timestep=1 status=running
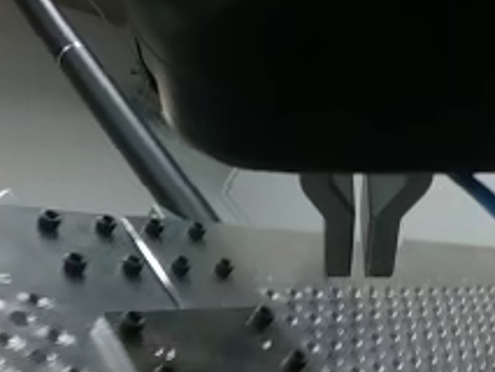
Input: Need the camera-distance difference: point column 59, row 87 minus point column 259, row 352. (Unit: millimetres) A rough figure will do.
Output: 1821 mm.
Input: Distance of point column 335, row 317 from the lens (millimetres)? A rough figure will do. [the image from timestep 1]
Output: 409 mm.
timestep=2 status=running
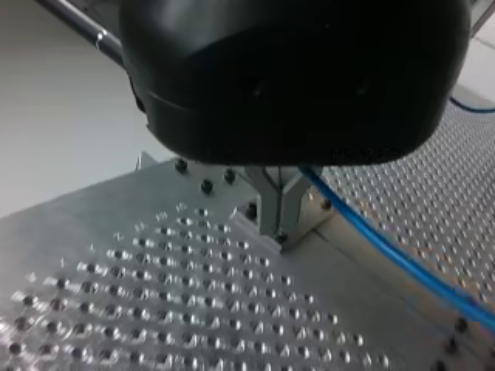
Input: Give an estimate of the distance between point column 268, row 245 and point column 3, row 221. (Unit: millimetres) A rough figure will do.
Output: 175 mm.
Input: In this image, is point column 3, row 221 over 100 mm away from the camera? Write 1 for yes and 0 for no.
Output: 1
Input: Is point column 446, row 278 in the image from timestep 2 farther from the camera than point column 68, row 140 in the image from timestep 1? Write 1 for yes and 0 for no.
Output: 0
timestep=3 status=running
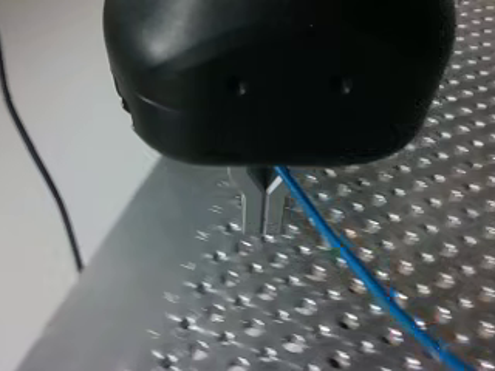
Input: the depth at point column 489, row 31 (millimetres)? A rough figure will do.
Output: 395 mm.
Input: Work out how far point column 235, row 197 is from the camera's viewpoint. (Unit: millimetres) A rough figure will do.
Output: 275 mm.
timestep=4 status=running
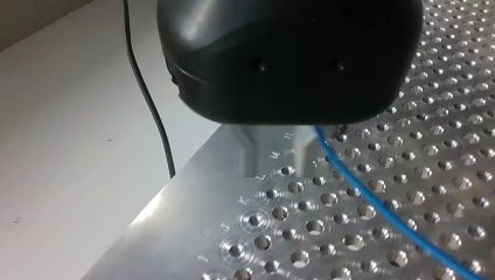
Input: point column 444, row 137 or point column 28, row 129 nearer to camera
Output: Point column 444, row 137.
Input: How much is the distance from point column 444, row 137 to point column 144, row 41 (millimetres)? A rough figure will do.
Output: 1949 mm.
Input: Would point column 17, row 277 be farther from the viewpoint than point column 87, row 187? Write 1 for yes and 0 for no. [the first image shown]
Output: 0
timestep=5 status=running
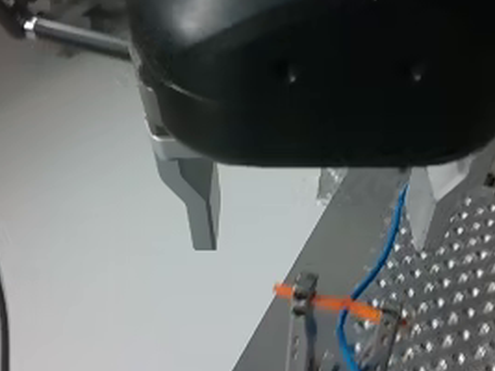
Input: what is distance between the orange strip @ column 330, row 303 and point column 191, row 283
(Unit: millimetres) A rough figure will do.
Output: 1191 mm.
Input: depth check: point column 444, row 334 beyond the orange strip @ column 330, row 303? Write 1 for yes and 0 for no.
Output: 1
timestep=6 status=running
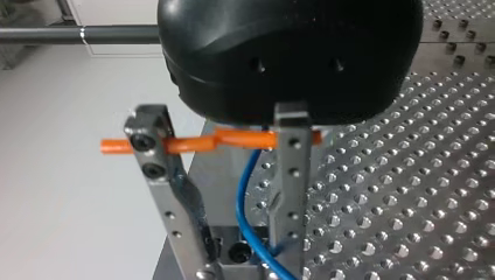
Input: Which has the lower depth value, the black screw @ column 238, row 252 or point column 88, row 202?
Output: The black screw @ column 238, row 252.
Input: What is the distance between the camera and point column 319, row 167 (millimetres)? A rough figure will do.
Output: 279 mm.
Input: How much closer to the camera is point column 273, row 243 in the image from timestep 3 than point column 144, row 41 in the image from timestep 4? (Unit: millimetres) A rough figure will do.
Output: 1684 mm.
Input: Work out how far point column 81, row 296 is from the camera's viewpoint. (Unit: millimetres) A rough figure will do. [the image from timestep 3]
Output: 231 mm.
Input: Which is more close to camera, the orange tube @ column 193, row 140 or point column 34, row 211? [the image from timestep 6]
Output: The orange tube @ column 193, row 140.
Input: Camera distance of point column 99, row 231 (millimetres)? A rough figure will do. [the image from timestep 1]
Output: 353 mm.
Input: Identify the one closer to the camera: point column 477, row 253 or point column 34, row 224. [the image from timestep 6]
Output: Point column 477, row 253.
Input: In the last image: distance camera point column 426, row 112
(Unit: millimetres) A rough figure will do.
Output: 319 mm.
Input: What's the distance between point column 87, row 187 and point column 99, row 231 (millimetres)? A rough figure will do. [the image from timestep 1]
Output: 1457 mm.
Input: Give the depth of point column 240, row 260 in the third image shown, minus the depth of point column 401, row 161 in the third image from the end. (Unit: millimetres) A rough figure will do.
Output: 38 mm.
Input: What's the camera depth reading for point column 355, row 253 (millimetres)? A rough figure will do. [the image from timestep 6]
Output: 223 mm.
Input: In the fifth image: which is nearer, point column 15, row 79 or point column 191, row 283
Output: Point column 191, row 283.
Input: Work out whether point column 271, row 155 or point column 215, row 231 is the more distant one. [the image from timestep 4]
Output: Point column 271, row 155.
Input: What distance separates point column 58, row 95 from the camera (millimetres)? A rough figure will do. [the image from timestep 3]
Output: 354 mm.
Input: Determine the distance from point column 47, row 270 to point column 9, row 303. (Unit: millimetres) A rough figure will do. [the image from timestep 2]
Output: 29 mm.
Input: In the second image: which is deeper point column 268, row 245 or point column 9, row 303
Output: Point column 268, row 245.
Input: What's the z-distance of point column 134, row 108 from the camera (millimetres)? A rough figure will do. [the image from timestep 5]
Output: 1949 mm.
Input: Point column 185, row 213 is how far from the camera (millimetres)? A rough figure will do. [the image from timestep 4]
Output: 198 mm.
